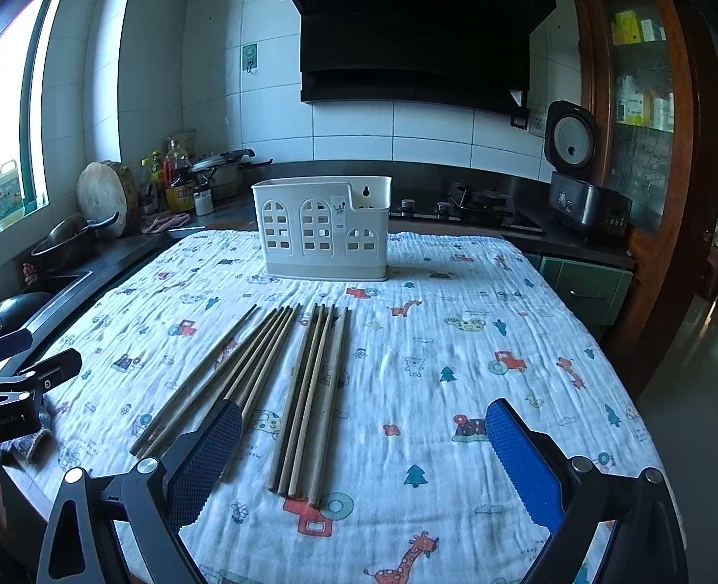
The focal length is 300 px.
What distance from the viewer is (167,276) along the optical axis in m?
0.48

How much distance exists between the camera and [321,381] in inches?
10.32

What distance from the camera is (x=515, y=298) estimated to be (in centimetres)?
40.3

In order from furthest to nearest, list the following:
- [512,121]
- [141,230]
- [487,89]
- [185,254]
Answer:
[512,121] > [487,89] > [141,230] > [185,254]

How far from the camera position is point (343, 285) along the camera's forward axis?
1.407 ft

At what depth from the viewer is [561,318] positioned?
1.139 ft

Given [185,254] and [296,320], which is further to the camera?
[185,254]

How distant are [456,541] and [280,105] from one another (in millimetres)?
1398

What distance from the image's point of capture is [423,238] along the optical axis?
611 mm

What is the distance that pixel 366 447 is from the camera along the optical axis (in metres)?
0.20

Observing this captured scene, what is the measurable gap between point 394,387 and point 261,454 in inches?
4.98

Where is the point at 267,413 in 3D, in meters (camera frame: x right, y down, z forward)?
(-0.076, 0.100, 0.229)

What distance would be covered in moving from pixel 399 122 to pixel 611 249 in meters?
0.92

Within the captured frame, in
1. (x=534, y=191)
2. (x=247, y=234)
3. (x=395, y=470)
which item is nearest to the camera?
(x=395, y=470)

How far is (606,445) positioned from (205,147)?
1.60m

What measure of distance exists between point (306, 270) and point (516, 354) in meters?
0.31

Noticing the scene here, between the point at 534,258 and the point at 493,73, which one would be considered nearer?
the point at 534,258

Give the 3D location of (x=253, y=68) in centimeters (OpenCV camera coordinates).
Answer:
(-45.3, -98.6, 99.1)

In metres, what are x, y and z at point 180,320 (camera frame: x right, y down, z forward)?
(-0.235, 0.033, 0.348)

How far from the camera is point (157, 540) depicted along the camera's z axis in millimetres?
34

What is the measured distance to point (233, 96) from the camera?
1.06 metres

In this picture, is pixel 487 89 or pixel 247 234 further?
pixel 487 89

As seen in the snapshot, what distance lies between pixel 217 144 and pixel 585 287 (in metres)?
1.56
